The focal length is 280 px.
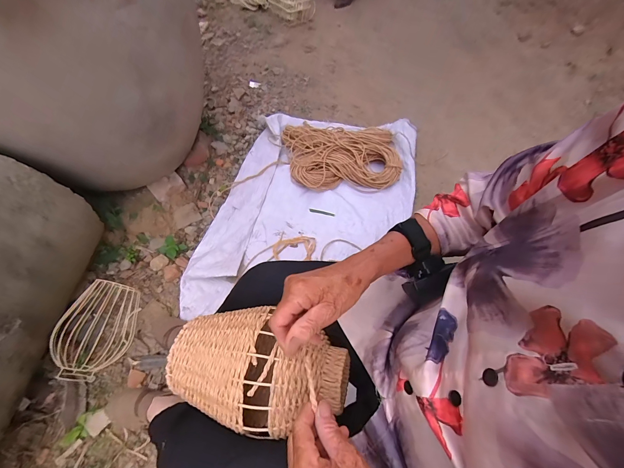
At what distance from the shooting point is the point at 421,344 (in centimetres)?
30.0

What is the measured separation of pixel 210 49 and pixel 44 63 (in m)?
1.500

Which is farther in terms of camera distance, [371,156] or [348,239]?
[371,156]

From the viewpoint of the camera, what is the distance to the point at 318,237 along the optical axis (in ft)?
3.435

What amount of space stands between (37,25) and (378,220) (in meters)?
1.018

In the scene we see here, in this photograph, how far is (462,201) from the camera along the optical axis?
14.24 inches

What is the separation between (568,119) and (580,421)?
71.83 inches

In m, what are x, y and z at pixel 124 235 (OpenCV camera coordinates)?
(-0.694, 0.006, 1.056)

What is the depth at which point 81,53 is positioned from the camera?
625 millimetres

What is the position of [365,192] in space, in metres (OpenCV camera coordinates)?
(0.220, -0.170, 1.160)

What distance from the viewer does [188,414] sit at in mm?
394

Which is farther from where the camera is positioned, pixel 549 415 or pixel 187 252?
pixel 187 252

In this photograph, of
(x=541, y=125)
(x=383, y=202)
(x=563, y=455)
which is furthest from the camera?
(x=541, y=125)

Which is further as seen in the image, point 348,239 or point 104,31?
point 348,239

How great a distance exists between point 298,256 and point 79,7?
80.2 centimetres

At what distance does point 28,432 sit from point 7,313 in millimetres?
342

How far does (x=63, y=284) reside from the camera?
75.3cm

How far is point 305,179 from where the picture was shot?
3.719 ft

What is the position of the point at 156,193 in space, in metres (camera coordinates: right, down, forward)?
(-0.618, -0.160, 1.132)

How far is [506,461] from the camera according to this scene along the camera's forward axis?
181 mm

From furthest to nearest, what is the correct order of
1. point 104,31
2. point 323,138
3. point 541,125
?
point 541,125 > point 323,138 > point 104,31

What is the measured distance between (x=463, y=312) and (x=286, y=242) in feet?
2.541

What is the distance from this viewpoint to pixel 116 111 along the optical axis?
0.756 metres
